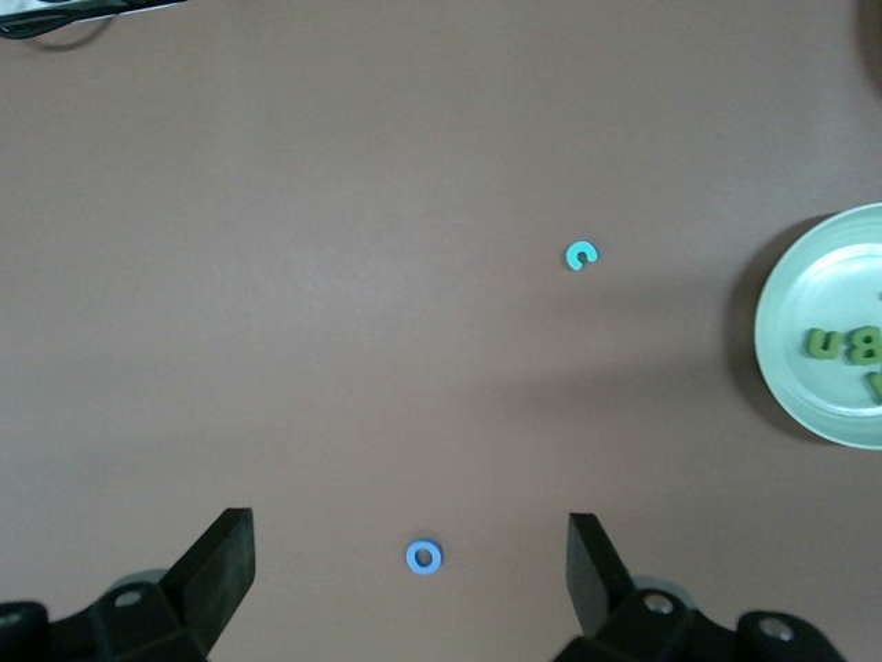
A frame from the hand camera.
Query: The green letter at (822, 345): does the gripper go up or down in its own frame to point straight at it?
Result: Up.
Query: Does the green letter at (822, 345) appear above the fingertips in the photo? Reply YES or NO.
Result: YES.
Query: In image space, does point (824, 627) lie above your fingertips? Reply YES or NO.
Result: NO.
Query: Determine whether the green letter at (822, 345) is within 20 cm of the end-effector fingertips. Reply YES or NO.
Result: NO.
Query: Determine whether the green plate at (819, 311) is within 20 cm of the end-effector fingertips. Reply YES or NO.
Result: NO.
